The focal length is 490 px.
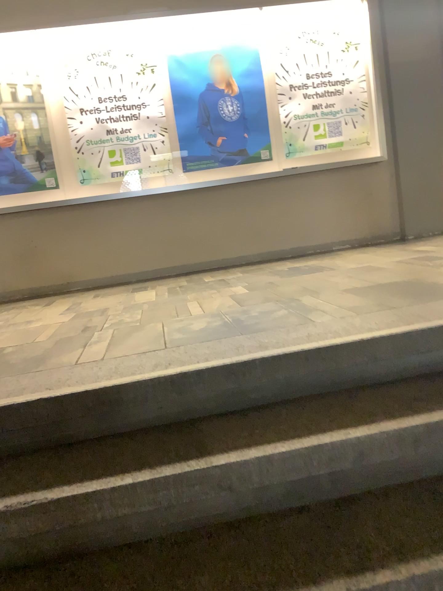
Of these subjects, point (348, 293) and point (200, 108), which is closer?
point (348, 293)

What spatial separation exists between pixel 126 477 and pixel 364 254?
125 inches

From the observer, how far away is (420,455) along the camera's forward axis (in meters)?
1.29

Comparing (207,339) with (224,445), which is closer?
(224,445)

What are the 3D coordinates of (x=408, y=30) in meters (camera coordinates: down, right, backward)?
(-2.39, 1.73, -4.53)

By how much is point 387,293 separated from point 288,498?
3.82ft

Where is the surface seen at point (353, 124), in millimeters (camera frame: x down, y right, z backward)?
(-1535, 1239, -4590)

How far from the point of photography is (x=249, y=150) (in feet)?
14.8

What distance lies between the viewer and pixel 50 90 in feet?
13.9

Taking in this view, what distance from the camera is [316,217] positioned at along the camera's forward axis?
4.69 m

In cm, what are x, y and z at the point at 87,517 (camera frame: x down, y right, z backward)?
(55, -32, -118)

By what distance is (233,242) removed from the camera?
15.1 feet

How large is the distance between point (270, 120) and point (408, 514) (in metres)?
3.93

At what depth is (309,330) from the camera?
1.69 m

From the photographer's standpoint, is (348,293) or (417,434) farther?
(348,293)

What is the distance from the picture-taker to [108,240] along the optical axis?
4461 mm

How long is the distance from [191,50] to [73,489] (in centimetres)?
409

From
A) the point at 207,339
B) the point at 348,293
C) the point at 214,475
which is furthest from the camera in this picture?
the point at 348,293

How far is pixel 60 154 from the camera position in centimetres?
428

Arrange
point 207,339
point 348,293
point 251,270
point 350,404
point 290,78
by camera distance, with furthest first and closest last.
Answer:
1. point 290,78
2. point 251,270
3. point 348,293
4. point 207,339
5. point 350,404

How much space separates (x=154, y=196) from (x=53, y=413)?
10.6 ft

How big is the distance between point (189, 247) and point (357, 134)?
1.90 meters

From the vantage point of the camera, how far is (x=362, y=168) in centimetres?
470
